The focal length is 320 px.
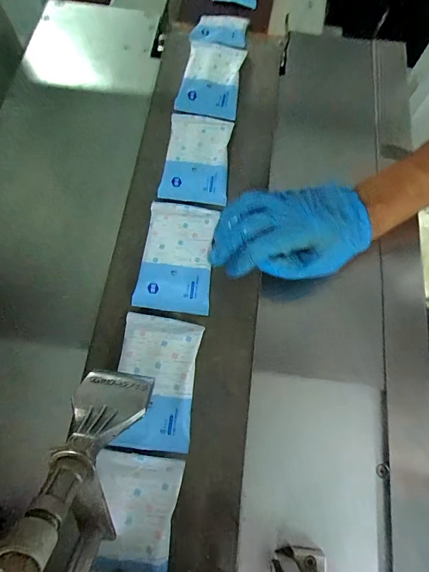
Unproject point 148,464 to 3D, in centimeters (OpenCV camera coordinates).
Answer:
(-6.3, 17.1, 31.2)

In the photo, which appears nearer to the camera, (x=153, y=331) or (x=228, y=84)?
(x=153, y=331)

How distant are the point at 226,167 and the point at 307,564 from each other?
1.415 feet

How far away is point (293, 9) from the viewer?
636 millimetres

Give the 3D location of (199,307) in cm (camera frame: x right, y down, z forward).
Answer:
(-1.8, 2.5, 37.1)

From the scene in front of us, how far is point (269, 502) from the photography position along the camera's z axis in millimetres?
326

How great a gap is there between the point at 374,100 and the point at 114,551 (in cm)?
71.0

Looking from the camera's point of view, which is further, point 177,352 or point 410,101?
point 410,101

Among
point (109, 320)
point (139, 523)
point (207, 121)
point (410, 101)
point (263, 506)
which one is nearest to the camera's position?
point (139, 523)

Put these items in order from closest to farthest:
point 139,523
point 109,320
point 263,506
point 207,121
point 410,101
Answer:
point 139,523, point 263,506, point 109,320, point 207,121, point 410,101

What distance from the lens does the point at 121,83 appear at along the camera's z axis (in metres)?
0.475

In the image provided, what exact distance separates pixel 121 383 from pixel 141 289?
0.161 m

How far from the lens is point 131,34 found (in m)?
0.495

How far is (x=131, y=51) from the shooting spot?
0.496 metres

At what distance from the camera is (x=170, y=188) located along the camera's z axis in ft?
1.353

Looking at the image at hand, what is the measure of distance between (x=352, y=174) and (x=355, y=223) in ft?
1.103

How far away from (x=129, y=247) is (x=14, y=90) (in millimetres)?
269

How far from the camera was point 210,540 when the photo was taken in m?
0.304

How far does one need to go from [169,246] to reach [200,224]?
47 millimetres

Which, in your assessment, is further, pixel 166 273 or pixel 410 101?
pixel 410 101

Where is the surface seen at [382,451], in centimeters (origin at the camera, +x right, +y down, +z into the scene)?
(17.6, 17.4, 34.0)

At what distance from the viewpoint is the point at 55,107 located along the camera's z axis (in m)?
0.462

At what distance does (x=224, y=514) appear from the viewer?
0.312m
